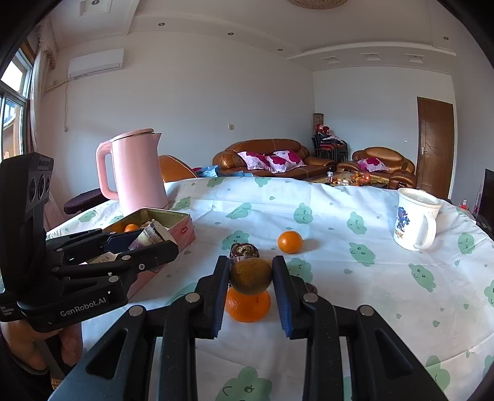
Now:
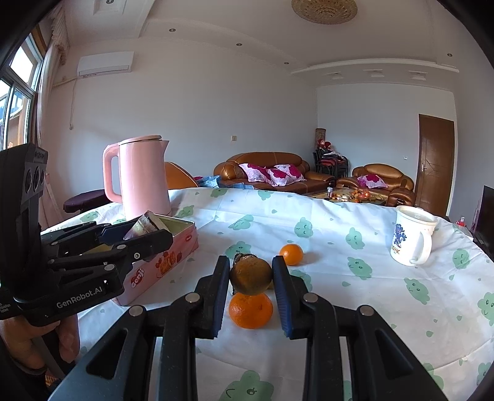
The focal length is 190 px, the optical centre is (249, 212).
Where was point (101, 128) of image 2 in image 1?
[97, 127]
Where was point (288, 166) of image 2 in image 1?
[287, 152]
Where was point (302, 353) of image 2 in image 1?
[302, 350]
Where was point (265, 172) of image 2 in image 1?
[264, 160]
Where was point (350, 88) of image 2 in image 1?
[346, 72]
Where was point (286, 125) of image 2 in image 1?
[283, 111]
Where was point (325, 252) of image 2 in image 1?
[326, 238]
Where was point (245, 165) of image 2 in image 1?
[244, 153]
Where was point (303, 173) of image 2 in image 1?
[303, 158]
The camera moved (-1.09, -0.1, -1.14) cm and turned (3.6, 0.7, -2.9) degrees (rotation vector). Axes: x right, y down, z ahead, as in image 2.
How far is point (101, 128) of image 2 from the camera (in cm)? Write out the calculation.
In image 1: (97, 127)
Lens distortion: too large to triangulate
Estimated depth ≈ 168.9 cm
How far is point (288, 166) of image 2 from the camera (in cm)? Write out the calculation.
In image 1: (287, 152)
Lens distortion: small
Corrected for the turn = (287, 152) rotated by (-3.6, -0.7, 2.9) degrees = (287, 167)
Disparity in x = 287 − 288 = -1 px, too small to triangulate
Estimated depth ≈ 318.1 cm
